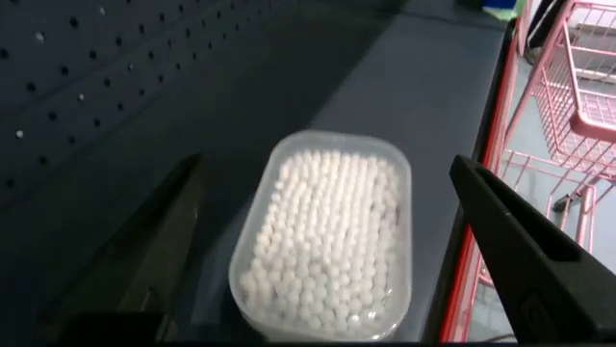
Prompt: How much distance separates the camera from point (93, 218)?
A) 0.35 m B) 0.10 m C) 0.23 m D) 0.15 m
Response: C

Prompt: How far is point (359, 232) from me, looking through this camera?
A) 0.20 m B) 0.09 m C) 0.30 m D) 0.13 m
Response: D

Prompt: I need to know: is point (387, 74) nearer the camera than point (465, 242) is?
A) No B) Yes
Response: A

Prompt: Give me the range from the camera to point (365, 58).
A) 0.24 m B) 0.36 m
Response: B

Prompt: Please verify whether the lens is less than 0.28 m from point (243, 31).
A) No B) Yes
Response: A

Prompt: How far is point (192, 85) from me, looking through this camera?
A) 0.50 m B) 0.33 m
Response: B

